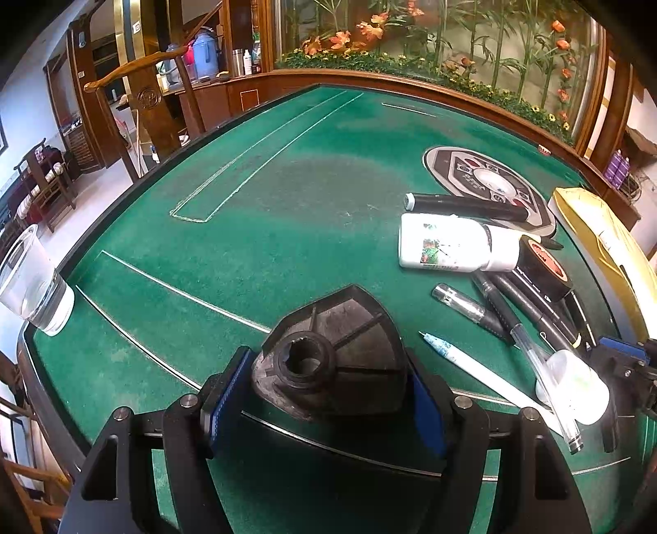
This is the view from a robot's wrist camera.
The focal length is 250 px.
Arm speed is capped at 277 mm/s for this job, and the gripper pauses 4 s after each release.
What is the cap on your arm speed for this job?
The arm speed is capped at 277 mm/s.

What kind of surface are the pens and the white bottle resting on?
They are on a green table top with white line markings and a dark edge.

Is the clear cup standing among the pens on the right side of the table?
No, the clear cup is at the left edge of the table.

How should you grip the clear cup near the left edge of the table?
Gently, without squeezing it

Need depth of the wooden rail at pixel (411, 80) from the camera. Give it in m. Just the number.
0.866

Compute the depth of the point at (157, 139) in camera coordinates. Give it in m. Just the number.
0.698

